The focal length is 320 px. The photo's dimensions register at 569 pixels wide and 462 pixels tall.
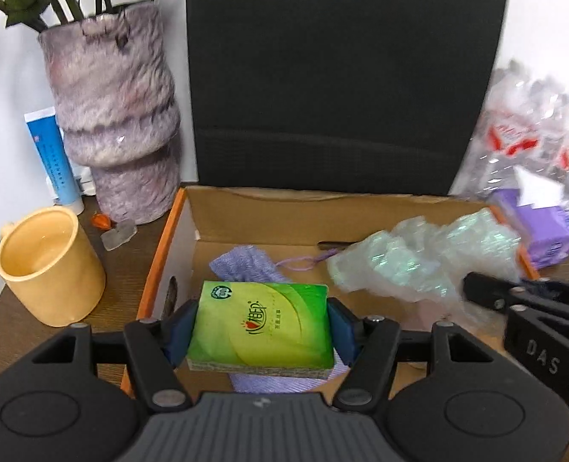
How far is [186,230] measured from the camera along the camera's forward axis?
27.9 centimetres

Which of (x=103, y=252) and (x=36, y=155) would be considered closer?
(x=103, y=252)

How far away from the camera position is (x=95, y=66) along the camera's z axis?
0.203 m

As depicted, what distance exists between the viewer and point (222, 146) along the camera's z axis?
0.874ft

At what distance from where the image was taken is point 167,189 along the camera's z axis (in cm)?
34.9

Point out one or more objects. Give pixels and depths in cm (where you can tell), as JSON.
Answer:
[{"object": "open cardboard box", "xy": [308, 218], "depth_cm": 30.8}, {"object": "wrap", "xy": [419, 265]}, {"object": "yellow mug", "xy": [49, 265]}, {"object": "lilac drawstring pouch", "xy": [245, 267], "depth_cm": 27.1}, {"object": "blue tube", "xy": [53, 158], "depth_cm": 29.5}, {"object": "green tissue pack", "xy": [262, 328], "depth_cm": 13.1}]

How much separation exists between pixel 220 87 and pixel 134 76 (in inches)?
3.26

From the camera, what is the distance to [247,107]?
24.2cm

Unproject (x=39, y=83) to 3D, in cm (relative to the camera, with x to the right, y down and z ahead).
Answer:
(-33.9, -20.9, 31.0)

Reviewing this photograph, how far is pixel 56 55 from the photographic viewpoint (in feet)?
0.614

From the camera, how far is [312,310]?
0.451ft

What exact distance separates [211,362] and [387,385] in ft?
0.260

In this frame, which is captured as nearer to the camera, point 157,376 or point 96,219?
point 157,376

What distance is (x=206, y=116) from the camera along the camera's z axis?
24.8 centimetres

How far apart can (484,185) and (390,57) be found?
10.21 inches

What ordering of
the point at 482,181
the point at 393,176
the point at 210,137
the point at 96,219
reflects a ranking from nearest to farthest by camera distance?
1. the point at 210,137
2. the point at 393,176
3. the point at 96,219
4. the point at 482,181

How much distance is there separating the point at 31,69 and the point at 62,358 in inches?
17.58

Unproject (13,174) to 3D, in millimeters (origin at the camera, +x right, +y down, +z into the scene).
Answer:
(-488, -102, 414)
